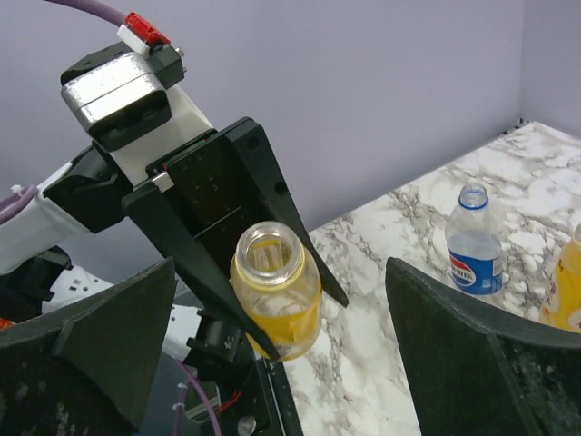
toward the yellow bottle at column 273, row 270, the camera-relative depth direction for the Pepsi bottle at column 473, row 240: closer
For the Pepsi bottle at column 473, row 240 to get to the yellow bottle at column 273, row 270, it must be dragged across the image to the left.
